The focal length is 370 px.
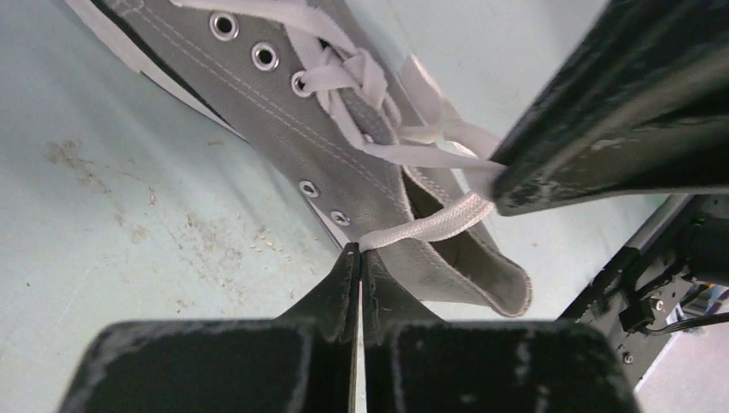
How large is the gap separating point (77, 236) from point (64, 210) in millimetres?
11

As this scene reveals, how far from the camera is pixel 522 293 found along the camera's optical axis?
0.513 ft

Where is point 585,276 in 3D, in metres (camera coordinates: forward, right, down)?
(0.307, 0.183, 0.058)

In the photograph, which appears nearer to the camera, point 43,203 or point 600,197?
point 600,197

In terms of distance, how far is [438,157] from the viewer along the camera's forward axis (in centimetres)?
10.4

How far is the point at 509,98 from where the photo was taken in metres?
0.25

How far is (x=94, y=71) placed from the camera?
14.7cm

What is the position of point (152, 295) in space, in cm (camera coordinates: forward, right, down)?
(16.4, -9.6, 3.9)

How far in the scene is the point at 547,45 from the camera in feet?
0.85

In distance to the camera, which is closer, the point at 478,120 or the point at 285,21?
the point at 285,21

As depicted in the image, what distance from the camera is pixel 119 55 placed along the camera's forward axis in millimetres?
142

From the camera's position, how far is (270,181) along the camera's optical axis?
0.18 meters

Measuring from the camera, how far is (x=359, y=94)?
11.6cm

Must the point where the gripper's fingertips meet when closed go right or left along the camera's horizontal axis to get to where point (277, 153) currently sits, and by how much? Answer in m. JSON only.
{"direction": "left", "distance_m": 0.031}

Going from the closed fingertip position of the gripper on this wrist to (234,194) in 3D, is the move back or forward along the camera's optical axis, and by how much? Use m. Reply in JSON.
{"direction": "forward", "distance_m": 0.026}

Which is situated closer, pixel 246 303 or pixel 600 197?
pixel 600 197

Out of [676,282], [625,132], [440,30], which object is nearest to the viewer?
[625,132]

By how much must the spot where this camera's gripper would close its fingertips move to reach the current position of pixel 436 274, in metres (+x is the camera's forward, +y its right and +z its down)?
(0.004, 0.031, 0.010)

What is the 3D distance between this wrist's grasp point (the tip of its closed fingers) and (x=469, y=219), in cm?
4.8

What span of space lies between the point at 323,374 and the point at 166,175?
0.15m

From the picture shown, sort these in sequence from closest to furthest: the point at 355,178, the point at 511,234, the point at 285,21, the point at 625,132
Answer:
the point at 625,132, the point at 285,21, the point at 355,178, the point at 511,234

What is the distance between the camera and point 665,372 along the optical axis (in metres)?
0.38

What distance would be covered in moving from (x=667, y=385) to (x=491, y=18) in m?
0.41

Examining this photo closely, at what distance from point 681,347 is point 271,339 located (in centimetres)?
51.5

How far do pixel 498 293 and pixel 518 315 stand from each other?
12 millimetres

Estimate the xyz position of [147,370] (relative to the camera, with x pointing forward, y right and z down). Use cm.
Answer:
(3.1, -1.9, 1.4)

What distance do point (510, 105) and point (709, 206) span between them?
0.28 metres
